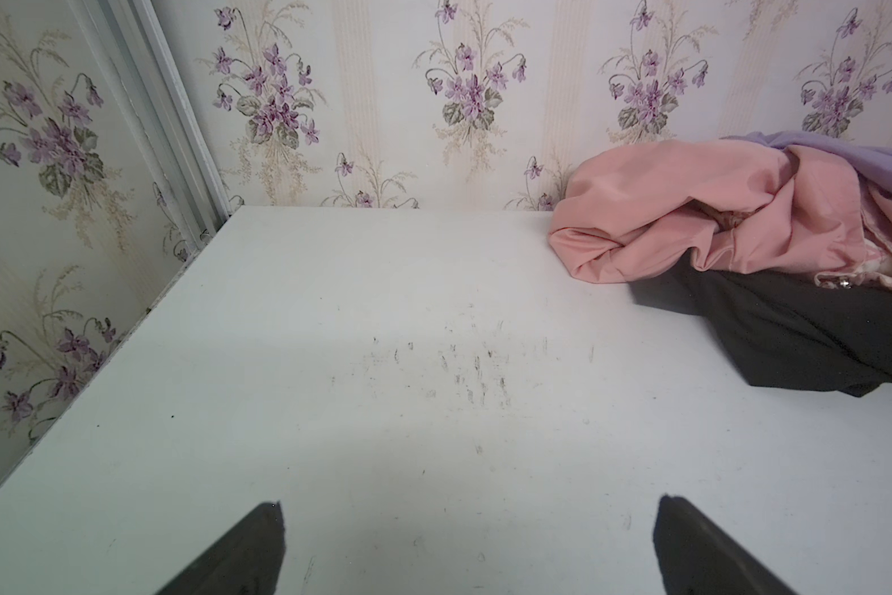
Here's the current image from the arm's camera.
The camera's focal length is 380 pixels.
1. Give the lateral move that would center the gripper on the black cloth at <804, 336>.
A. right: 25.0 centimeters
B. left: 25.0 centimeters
A
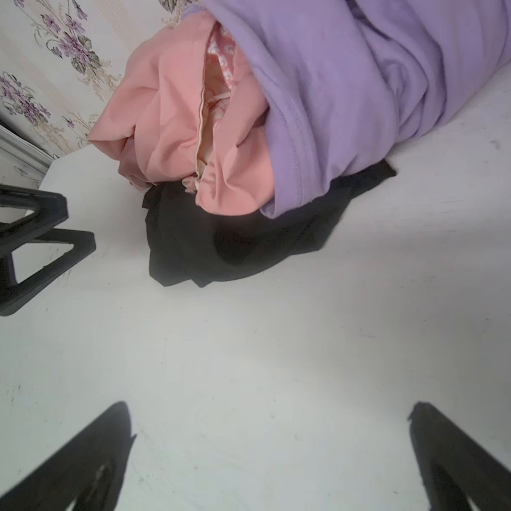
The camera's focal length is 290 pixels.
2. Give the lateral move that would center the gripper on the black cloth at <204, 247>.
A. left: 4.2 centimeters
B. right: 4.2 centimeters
A
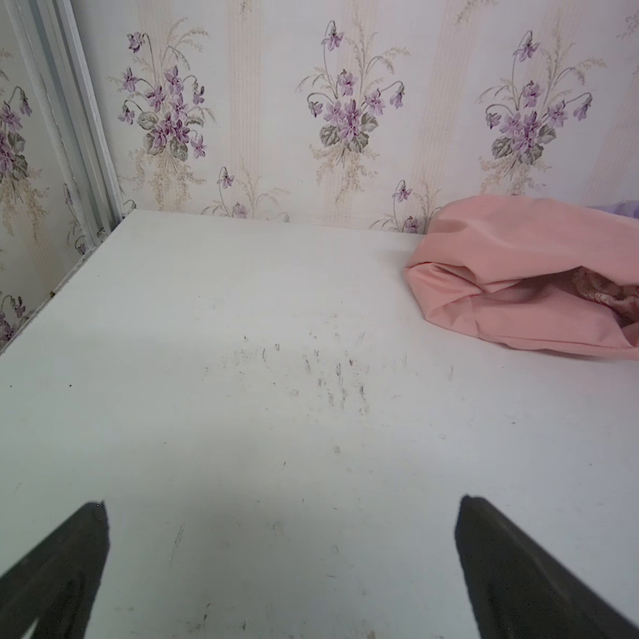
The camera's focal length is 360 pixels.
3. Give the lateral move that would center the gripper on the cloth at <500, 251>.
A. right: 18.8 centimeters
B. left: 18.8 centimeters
A
